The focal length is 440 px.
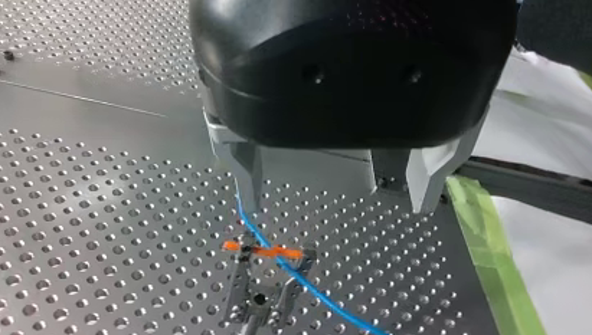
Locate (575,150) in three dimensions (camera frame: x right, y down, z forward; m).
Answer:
(0.420, -0.026, 0.653)

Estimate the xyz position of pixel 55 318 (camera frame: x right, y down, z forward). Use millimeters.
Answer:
(-165, 104, 301)

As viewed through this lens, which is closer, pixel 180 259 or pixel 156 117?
pixel 180 259

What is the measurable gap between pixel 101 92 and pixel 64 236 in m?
0.196

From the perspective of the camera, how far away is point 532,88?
0.786 metres

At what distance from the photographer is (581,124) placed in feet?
2.372

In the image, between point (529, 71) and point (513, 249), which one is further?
point (529, 71)

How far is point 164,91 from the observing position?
51.4 centimetres

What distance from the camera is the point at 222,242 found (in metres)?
0.376

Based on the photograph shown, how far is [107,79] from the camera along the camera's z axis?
19.82 inches

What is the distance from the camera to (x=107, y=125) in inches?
17.69

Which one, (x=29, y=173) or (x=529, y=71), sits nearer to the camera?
(x=29, y=173)

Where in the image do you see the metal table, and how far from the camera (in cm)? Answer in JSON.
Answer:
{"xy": [82, 210], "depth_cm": 36.7}

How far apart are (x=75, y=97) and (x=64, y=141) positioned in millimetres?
72

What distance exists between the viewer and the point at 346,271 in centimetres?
38.3

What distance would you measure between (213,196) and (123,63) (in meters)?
0.233

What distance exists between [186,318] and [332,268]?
13.0 centimetres

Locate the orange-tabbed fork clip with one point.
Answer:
(265, 253)

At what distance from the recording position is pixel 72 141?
0.423 meters
